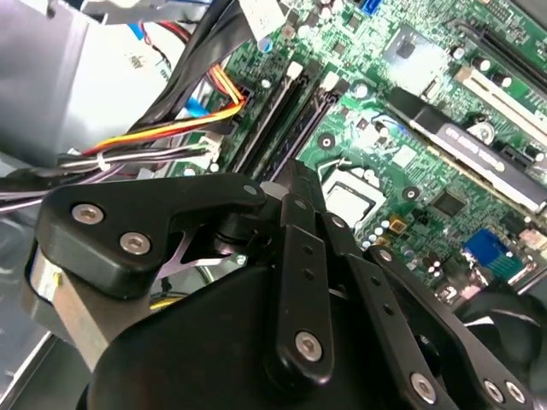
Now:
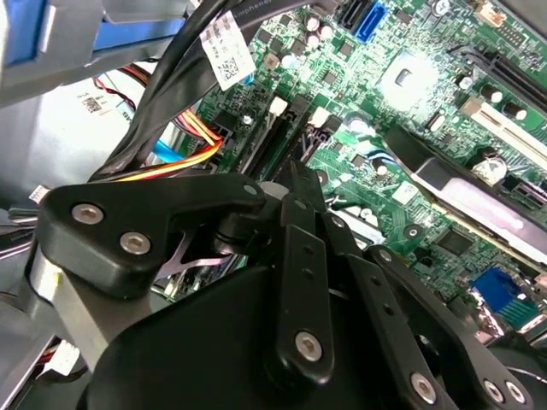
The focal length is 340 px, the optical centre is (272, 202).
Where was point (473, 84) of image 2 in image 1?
[465, 55]
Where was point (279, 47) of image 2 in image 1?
[296, 19]
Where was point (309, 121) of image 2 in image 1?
[321, 85]
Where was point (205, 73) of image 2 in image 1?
[240, 29]
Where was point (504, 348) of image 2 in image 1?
[489, 293]
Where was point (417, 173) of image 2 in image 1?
[415, 120]
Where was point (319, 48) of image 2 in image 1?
[330, 20]
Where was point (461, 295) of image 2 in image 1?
[454, 256]
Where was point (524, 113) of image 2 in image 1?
[509, 80]
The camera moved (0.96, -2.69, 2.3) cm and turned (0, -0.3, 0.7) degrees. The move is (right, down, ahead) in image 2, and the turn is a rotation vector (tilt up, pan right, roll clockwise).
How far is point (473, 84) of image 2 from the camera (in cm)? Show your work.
Same point in image 1: (465, 55)
Lens distortion: small
With the camera's turn undone = (465, 55) rotated by (0, 0.3, -0.7) degrees = (466, 52)
Shift in y = 52 - 84 = -32 px
Pixels from centre = 52 - 202 = -150 px
Depth = (focal length * move down - pixels from centre * move ahead) / shift = (340 * (-2.69) - (-150) * 2.3) / (-32) = (-914.6 - (-345)) / (-32) = -569.6 / (-32) = 17.8 cm
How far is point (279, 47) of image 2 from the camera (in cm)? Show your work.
Same point in image 1: (296, 19)
Lens distortion: small
With the camera's turn undone = (296, 19) rotated by (0, 0.3, -0.7) degrees = (296, 19)
Shift in y = 19 - 47 = -28 px
Pixels from centre = 19 - 202 = -183 px
Depth = (focal length * move down - pixels from centre * move ahead) / shift = (340 * (-2.69) - (-183) * 2.3) / (-28) = (-914.6 - (-420.9)) / (-28) = -493.7 / (-28) = 17.6 cm
